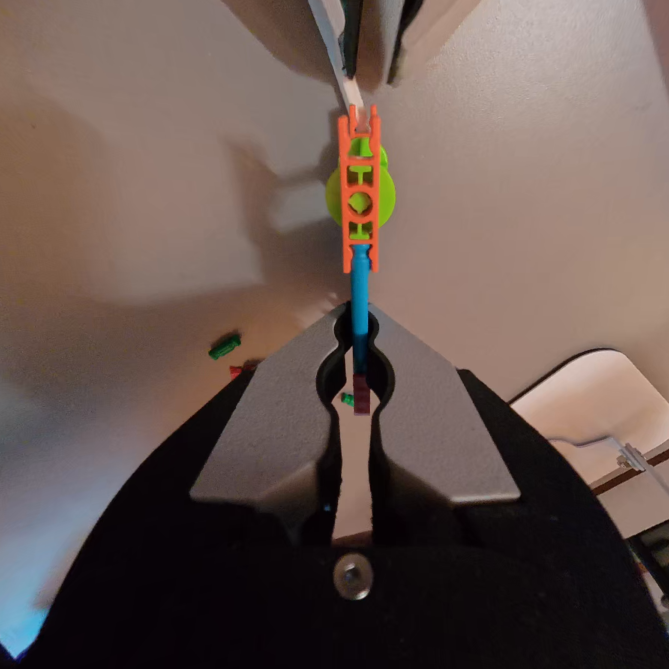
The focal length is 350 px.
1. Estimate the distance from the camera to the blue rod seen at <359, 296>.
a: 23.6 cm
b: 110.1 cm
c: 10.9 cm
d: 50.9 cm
c
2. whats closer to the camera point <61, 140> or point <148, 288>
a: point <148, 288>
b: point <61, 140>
b
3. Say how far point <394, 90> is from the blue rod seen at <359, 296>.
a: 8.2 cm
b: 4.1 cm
a
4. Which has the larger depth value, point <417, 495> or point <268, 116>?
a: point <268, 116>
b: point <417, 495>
a
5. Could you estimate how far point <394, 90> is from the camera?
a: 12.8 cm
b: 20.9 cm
a
